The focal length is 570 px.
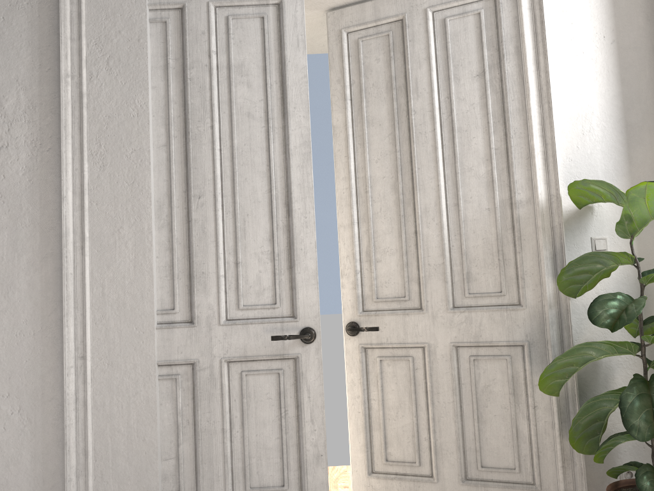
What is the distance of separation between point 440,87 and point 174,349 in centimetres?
191

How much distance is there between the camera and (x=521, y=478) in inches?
107

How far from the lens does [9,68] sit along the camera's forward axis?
9.19ft

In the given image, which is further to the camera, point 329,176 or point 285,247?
point 329,176

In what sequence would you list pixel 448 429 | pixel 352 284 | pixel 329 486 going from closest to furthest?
1. pixel 448 429
2. pixel 352 284
3. pixel 329 486

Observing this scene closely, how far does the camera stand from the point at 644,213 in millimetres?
2287

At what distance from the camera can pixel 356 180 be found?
3.15 m

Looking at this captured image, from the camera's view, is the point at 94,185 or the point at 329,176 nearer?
the point at 94,185

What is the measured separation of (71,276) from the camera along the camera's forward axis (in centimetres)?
269

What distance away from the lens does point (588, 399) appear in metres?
2.44

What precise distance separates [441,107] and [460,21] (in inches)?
18.1

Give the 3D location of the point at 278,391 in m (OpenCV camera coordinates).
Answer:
(-0.23, 0.68, 2.71)

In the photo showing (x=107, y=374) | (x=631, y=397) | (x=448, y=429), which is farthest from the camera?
(x=448, y=429)

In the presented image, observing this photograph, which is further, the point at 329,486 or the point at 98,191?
the point at 329,486

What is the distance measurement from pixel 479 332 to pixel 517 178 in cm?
79

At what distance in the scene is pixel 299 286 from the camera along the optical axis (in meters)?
2.73

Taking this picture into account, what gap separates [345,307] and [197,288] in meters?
0.83

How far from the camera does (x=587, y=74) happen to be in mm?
2808

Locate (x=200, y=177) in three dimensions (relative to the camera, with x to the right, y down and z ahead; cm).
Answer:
(-62, -36, 278)

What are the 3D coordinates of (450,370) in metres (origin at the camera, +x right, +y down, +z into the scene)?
(0.63, 0.61, 2.87)

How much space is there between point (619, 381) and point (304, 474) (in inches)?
61.1

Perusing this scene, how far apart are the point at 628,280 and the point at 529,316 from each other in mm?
499

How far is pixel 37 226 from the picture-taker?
8.97ft
